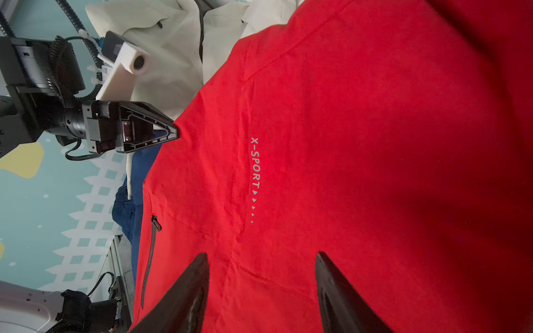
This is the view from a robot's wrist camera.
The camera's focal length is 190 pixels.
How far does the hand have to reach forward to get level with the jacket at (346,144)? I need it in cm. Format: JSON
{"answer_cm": 7.2}

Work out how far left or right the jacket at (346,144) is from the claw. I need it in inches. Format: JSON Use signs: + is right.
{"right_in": 2.5}

